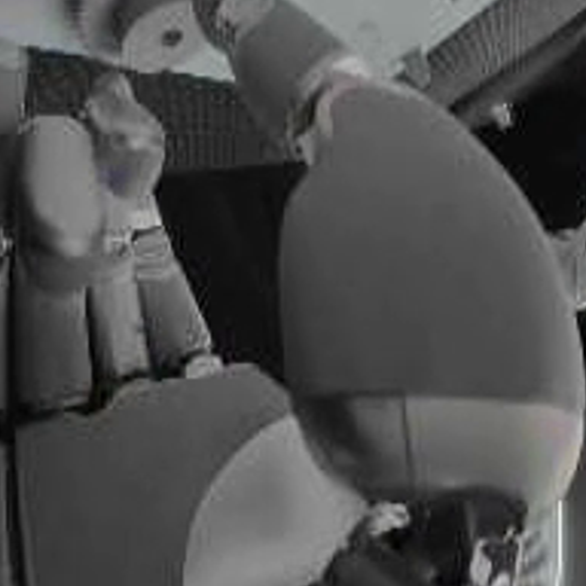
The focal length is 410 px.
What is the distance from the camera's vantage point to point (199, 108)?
24.6cm

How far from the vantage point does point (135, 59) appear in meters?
0.122

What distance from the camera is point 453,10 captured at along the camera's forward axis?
0.281 meters

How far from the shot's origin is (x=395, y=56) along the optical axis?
1.034 feet
